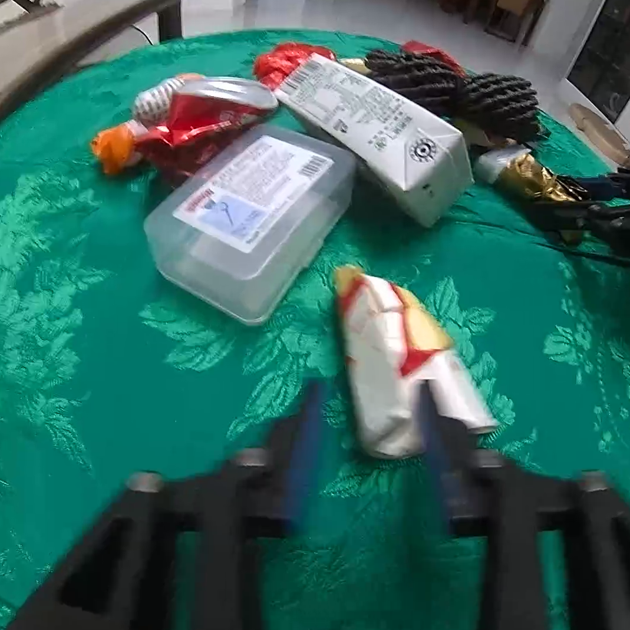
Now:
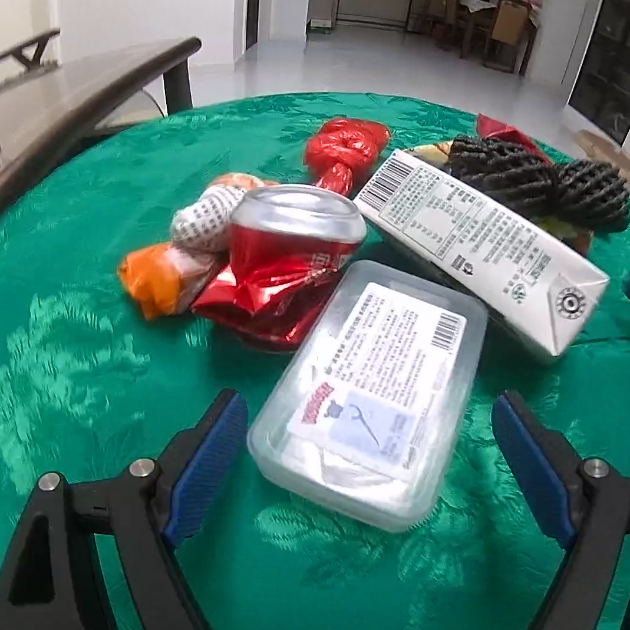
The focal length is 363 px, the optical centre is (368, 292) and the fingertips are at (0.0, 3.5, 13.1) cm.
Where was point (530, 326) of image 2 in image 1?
[388, 169]
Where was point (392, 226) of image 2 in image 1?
[296, 104]
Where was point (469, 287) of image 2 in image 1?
[345, 143]
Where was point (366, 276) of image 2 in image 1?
[264, 131]
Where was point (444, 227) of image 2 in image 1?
[332, 101]
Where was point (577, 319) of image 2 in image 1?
[428, 163]
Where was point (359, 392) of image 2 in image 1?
[231, 195]
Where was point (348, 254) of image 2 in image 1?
[252, 115]
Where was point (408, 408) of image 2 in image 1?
[263, 207]
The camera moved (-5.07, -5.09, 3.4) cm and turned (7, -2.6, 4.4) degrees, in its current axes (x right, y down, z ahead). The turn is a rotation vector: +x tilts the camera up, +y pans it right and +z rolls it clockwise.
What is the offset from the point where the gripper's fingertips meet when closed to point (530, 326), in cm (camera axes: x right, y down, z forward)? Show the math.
Same point in image 1: (388, 169)
Lens distortion: too large to triangulate
Estimated depth ≈ 12.6 cm
Right of the camera ≈ 6.1 cm
Down from the camera ≈ 1.3 cm
From the fingertips = (right, down, depth) − fingertips = (6.1, 1.3, 12.6) − (0.0, 3.5, 13.1) = (6.1, -2.2, -0.5) cm
Between the fingers? no
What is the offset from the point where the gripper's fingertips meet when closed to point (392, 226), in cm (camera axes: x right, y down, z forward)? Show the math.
Same point in image 1: (296, 104)
Lens distortion: too large to triangulate
Estimated depth ≈ 16.5 cm
Right of the camera = (x − centre x) × depth / focal length = (392 − 368) × 16.5 / 363 = 1.1 cm
Down from the camera = (y − centre y) × depth / focal length = (226 − 292) × 16.5 / 363 = -3.0 cm
From the fingertips = (right, down, depth) − fingertips = (1.1, -3.0, 16.5) − (0.0, 3.5, 13.1) = (1.1, -6.5, 3.4) cm
Between the fingers? no
